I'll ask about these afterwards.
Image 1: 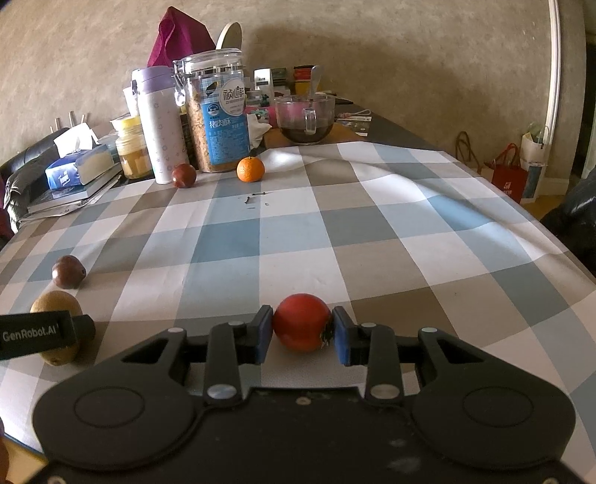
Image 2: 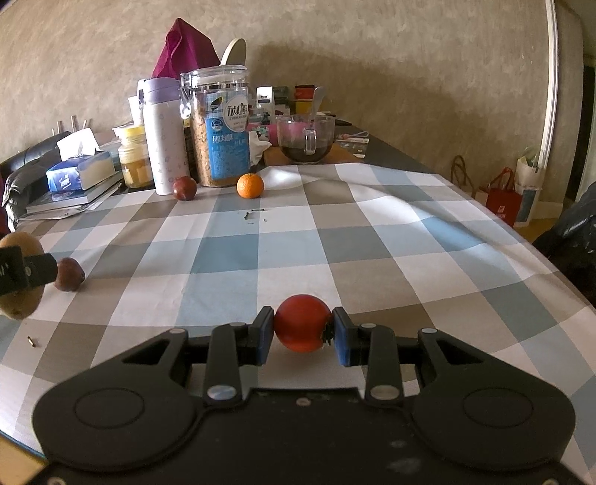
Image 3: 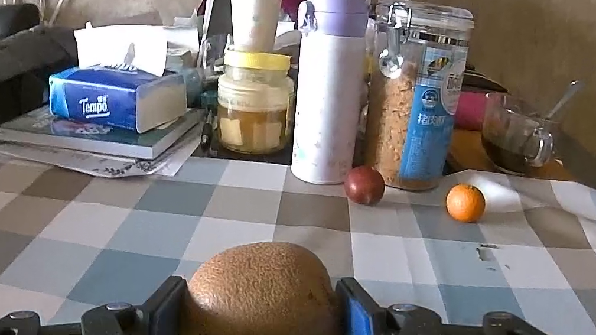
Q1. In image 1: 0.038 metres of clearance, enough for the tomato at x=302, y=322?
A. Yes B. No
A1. A

